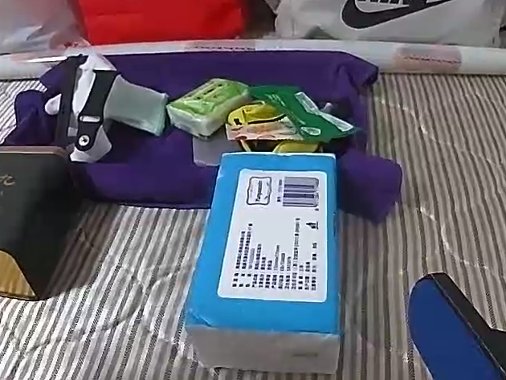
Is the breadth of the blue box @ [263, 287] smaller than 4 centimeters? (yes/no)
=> no
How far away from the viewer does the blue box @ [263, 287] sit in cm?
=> 28.0
